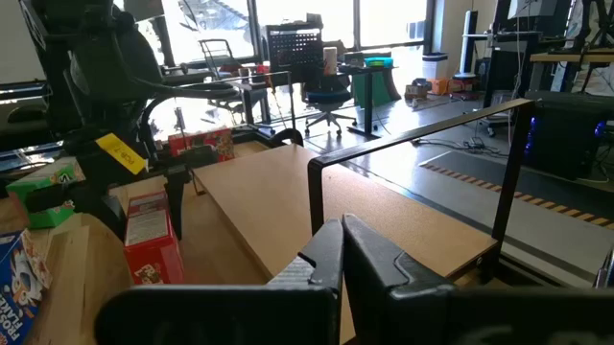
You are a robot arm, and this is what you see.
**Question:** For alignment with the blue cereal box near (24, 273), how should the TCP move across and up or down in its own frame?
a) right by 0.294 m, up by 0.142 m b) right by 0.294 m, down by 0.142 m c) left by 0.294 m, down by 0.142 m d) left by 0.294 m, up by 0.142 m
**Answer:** c)

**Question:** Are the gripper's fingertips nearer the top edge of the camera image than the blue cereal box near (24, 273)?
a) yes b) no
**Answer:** a)

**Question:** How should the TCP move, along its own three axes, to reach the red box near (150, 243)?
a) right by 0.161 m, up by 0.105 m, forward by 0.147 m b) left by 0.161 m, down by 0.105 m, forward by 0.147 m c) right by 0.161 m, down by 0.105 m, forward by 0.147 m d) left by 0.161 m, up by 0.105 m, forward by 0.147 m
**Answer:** b)

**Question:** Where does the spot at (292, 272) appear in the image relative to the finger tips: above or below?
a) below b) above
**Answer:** a)

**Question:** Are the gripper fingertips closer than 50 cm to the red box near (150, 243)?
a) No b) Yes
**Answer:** b)

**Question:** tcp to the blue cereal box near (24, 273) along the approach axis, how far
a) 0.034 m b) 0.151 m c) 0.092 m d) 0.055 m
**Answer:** b)

